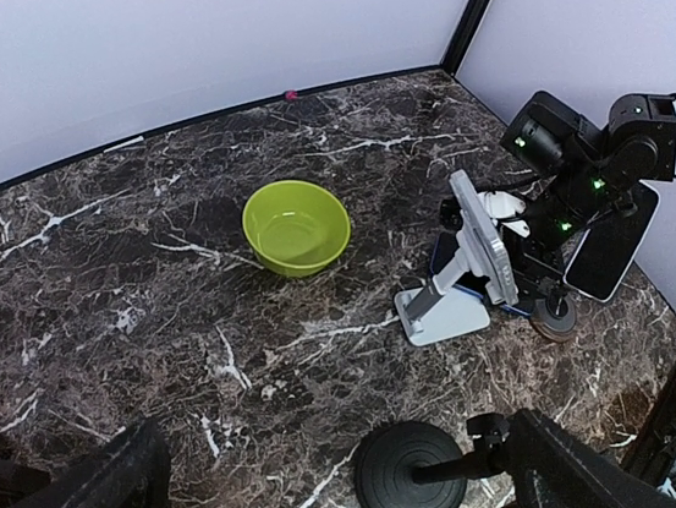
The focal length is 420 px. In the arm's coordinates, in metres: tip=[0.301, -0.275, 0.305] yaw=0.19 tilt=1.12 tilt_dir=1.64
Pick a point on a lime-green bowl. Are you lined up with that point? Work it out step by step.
Lime-green bowl: pixel (296, 224)
Where the gripper would land, going straight down: (265, 490)
Offset right in the picture ≈ 0.016 m
Offset up in the picture ≈ 0.285 m
Picture right, in the arm's axes = (cos(yaw), sin(yaw)) = (cos(0.19), sin(0.19)) = (0.982, 0.189)
Picture up, in the arm's axes = (-sin(yaw), cos(yaw)) = (-0.189, 0.982)
Move = offset right × picture right + offset up × picture up = 0.016 × (0.982, 0.189) + 0.285 × (-0.189, 0.982) = (-0.038, 0.283) m
Goal = tip + move = (0.301, -0.275) + (-0.038, 0.283) = (0.263, 0.008) m
Length of the move = √((-0.038)² + 0.283²) = 0.286 m
Lined up (within 0.02 m)? 0.286 ≥ 0.02, so no
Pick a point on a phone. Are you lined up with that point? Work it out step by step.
Phone: pixel (600, 262)
Where the gripper would land, going straight down: (265, 490)
Offset right in the picture ≈ 0.357 m
Offset up in the picture ≈ 0.207 m
Picture right, in the arm's axes = (cos(yaw), sin(yaw)) = (cos(0.19), sin(0.19)) = (0.982, 0.189)
Picture up, in the arm's axes = (-sin(yaw), cos(yaw)) = (-0.189, 0.982)
Move = offset right × picture right + offset up × picture up = 0.357 × (0.982, 0.189) + 0.207 × (-0.189, 0.982) = (0.311, 0.271) m
Goal = tip + move = (0.301, -0.275) + (0.311, 0.271) = (0.612, -0.004) m
Length of the move = √(0.311² + 0.271²) = 0.413 m
Lined up (within 0.02 m)? 0.413 ≥ 0.02, so no
